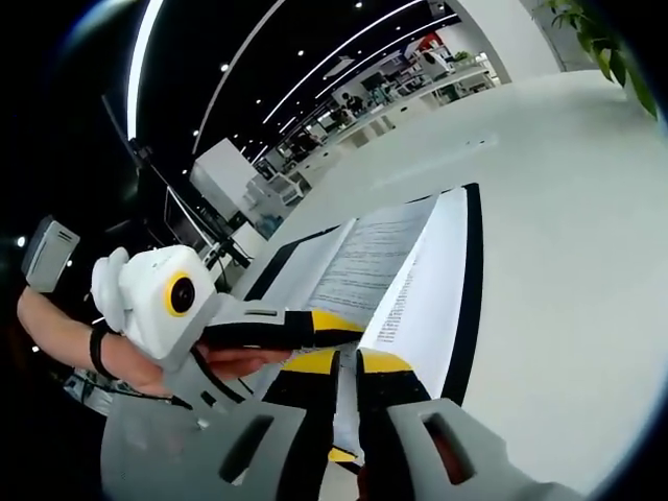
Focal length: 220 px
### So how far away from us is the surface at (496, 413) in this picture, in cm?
7.9 centimeters

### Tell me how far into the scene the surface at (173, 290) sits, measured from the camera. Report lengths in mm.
95 millimeters

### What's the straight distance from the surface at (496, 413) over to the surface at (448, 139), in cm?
50.5 centimeters

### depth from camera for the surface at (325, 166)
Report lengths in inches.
104.1 inches

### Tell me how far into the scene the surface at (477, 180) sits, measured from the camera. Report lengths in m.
0.243 meters

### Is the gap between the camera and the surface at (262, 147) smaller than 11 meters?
yes

